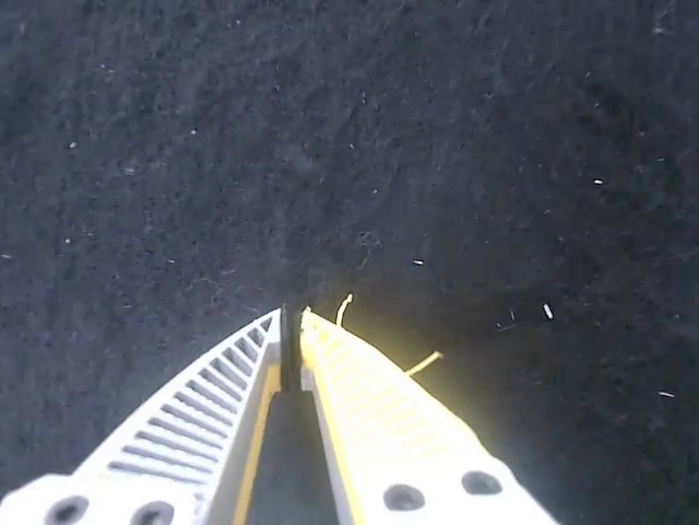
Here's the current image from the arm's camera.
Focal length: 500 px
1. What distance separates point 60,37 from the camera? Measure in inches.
About 5.7 inches.
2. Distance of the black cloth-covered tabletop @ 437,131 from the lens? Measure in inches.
About 5.4 inches.
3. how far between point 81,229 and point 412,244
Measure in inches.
About 3.6 inches.
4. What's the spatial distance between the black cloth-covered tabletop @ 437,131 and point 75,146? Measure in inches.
About 4.0 inches.
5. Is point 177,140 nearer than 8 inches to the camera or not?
Yes.
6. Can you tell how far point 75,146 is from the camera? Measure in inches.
About 5.5 inches.
